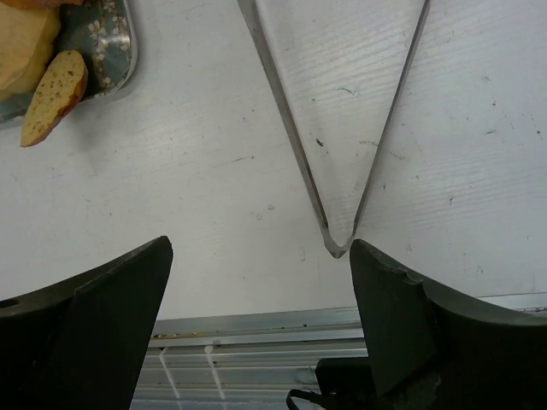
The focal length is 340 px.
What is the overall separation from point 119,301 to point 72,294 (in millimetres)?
20

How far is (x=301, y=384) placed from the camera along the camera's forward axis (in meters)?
0.356

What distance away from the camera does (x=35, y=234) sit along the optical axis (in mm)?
422

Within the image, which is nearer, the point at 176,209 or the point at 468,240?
the point at 468,240

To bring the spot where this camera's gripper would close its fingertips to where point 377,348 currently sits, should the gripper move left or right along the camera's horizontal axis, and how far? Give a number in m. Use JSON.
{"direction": "right", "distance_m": 0.042}

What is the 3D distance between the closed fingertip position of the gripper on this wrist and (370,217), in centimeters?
16.0

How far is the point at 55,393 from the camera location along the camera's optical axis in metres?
0.075

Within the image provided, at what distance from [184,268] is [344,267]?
0.560 ft

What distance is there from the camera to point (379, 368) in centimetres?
11.2

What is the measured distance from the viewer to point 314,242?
1.000 ft

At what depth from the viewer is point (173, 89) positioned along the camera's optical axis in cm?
30.9

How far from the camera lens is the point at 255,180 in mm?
307

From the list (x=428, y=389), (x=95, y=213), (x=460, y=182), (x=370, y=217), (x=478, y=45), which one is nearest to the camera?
(x=428, y=389)

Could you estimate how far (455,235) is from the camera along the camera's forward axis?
0.265 meters

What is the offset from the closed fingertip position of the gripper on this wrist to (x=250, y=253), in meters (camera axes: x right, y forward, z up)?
(-0.016, 0.180, -0.026)

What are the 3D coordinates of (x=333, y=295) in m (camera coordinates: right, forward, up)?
(0.056, 0.313, -0.080)

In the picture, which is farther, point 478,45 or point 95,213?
point 95,213

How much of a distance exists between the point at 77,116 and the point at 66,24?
0.285ft

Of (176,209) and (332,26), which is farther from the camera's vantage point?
(176,209)

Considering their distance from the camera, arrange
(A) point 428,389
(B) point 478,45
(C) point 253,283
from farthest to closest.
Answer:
(C) point 253,283 > (B) point 478,45 > (A) point 428,389

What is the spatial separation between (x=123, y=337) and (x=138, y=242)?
284 mm

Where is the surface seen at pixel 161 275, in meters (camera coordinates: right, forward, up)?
(-0.047, 0.140, -0.028)

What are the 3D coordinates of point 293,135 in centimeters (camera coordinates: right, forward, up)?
(1.7, 28.5, 6.4)

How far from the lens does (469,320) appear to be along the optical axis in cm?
6.4

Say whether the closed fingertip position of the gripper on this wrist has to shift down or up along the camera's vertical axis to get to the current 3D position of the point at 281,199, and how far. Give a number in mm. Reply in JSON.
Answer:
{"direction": "up", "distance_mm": 26}

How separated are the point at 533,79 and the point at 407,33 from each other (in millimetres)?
90

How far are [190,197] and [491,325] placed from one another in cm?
30.4
